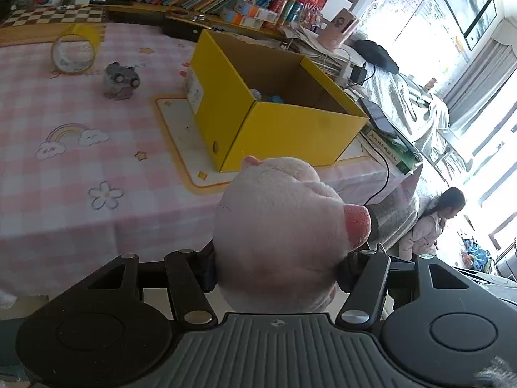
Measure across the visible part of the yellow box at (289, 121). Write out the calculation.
True size ≈ 29.7 cm
Edge pixels: (187, 90), (352, 141)
Apparent size = √((352 - 187)² + (141 - 90)²) = 173 px
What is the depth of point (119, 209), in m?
0.247
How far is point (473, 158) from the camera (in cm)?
217.1
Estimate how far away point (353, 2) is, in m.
0.894
